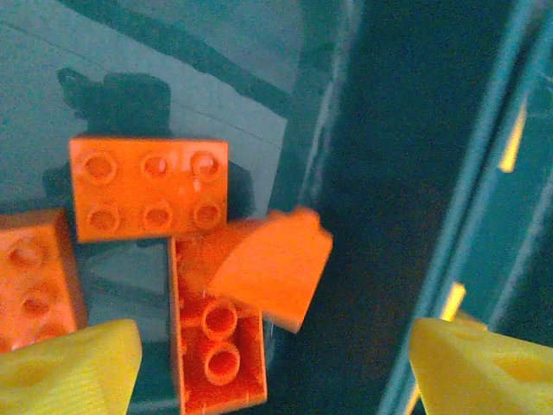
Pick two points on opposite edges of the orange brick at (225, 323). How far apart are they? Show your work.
Physical size: about 3.3 cm
Edge pixels: (172, 327), (261, 321)
Size in pixels = sqrt((261 - 172)^2 + (327 - 321)^2) = 89 px
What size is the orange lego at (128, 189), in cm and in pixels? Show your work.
Physical size: about 4.7 cm
Edge pixels: (73, 189), (226, 189)
Size in pixels = 226 - 73 = 153 px
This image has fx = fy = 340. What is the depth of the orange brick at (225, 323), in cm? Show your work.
Distance from the camera = focal length * physical size / size in pixels = 340 * 3.3 / 89 = 12.6 cm
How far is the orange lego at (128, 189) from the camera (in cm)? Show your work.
Distance from the camera = focal length * physical size / size in pixels = 340 * 4.7 / 153 = 10.4 cm
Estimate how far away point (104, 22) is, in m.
0.110
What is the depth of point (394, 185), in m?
0.121
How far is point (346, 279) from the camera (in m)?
0.137
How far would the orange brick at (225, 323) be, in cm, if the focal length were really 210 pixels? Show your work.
Distance from the camera = focal length * physical size / size in pixels = 210 * 3.3 / 89 = 7.8 cm
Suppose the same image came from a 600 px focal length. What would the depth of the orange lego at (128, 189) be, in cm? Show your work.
Distance from the camera = focal length * physical size / size in pixels = 600 * 4.7 / 153 = 18.4 cm
